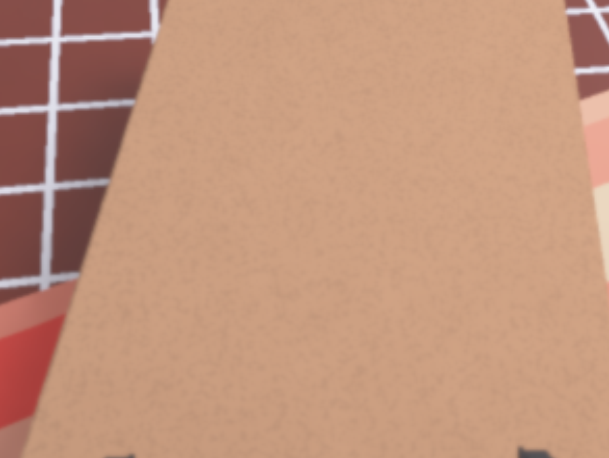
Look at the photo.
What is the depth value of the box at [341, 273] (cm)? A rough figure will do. I'd say 18 centimetres.
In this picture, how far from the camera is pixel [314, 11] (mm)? 230 millimetres from the camera.
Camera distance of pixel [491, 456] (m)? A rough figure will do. It's 0.16 metres away.
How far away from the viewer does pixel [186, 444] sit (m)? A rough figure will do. The camera is 0.16 metres from pixel [186, 444].
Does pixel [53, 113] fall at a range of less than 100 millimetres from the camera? No.
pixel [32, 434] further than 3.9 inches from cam Yes.
